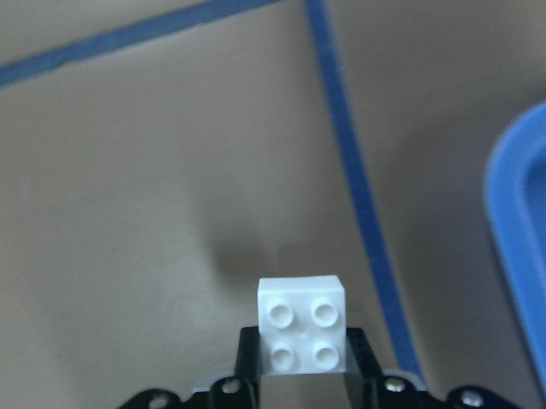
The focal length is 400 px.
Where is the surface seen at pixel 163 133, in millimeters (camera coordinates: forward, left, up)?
(204, 58, 38)

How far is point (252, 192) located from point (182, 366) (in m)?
0.10

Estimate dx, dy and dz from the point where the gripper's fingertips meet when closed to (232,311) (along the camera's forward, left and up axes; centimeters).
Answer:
(4.6, 3.5, 0.2)

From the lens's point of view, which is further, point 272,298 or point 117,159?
point 117,159

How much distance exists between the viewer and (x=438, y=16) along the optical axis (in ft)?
0.65

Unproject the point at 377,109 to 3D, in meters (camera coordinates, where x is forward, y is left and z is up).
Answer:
(0.200, -0.052, 0.049)

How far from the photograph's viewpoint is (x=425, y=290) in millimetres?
200

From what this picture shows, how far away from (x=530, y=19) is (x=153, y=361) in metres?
0.26

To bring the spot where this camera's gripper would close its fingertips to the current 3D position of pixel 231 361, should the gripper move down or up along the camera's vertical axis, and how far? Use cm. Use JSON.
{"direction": "down", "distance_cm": 2.4}

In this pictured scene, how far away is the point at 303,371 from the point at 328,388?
0.096ft

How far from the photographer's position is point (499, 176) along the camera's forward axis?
0.15 meters

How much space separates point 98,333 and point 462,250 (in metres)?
0.19

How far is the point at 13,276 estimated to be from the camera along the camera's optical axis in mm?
209

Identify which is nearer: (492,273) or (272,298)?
(272,298)

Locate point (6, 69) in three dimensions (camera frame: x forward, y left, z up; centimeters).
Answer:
(20.5, 14.0, 7.1)

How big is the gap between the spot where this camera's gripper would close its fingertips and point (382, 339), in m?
0.06

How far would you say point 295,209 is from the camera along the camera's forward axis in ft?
0.67

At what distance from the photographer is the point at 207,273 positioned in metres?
0.21

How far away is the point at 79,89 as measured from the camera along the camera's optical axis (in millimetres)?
204

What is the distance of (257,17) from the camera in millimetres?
200

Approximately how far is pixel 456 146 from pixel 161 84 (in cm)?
15.2

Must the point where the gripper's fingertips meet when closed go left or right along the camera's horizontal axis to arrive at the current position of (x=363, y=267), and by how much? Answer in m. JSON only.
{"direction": "right", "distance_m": 0.033}

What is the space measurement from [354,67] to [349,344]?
13.4 cm

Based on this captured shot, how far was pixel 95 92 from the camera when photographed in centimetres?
20.4
